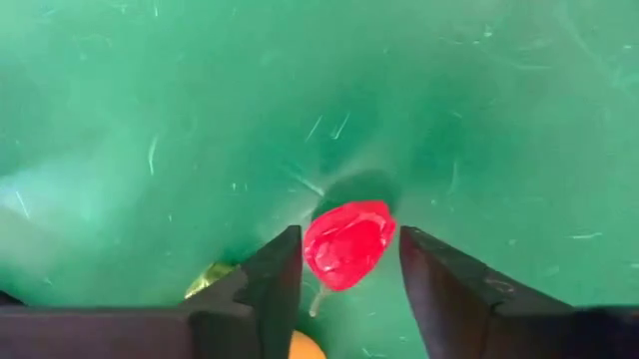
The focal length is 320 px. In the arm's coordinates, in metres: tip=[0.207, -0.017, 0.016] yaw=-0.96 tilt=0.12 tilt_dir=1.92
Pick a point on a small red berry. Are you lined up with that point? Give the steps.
Small red berry: at (347, 244)
Spot straight below the gripper: (352, 238)
Error right in the image: about -0.002 m
Error up in the image: about -0.001 m
Image right, in the arm's axes = (cos(yaw), sin(yaw)) = (cos(-0.96), sin(-0.96)) = (0.574, -0.819)
Image up, in the arm's axes = (-sin(yaw), cos(yaw)) = (0.819, 0.574)
Move = error right * image right + error up * image up = -0.002 * (0.574, -0.819) + (-0.001) * (0.819, 0.574) = (-0.002, 0.001) m
New position = tip + move = (0.207, -0.017) + (-0.002, 0.001) = (0.205, -0.016) m
Length of the move = sqrt((-0.002)^2 + 0.001^2) = 0.002 m
Lined up (within 0.02 m)? 0.002 < 0.02, so yes
